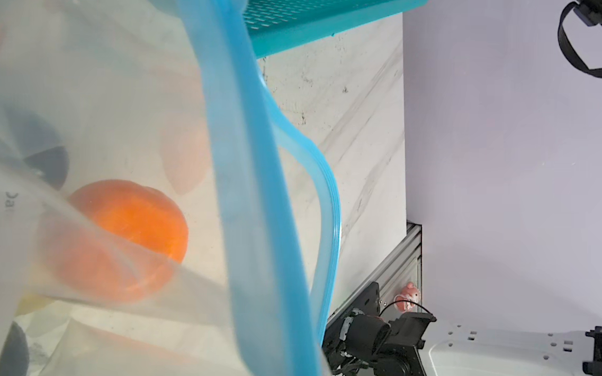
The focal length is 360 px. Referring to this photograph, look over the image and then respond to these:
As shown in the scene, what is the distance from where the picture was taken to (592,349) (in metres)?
0.319

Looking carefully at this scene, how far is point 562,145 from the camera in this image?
571mm

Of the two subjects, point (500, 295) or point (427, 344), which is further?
point (500, 295)

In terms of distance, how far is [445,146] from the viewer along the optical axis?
0.699 meters

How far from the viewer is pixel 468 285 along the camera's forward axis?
767mm

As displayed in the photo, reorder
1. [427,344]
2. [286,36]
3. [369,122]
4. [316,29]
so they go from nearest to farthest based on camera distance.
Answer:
[286,36] < [316,29] < [427,344] < [369,122]

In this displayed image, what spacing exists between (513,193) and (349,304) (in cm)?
37.8

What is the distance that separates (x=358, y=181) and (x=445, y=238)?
13.01 inches

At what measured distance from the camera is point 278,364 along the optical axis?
7.7 cm

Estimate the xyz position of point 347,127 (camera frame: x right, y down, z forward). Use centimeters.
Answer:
(6.9, -8.1, 51.5)

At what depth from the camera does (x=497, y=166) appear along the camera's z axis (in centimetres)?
64.7

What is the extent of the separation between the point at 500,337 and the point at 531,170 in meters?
0.347

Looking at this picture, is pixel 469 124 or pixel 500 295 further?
pixel 500 295

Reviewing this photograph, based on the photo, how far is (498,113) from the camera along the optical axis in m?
0.619

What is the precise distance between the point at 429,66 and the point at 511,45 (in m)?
0.144

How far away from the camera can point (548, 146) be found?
58.4 cm

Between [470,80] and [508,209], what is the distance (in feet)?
0.802

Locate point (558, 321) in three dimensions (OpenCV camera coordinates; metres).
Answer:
(0.530, 0.258, 0.668)

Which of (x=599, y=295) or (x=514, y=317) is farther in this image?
(x=514, y=317)

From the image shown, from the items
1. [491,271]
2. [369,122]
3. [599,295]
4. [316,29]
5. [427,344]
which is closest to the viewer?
[316,29]

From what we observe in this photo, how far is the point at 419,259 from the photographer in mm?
808

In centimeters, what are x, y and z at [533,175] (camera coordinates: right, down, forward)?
(43.0, -2.2, 61.5)

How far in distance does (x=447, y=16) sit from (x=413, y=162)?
26.8cm
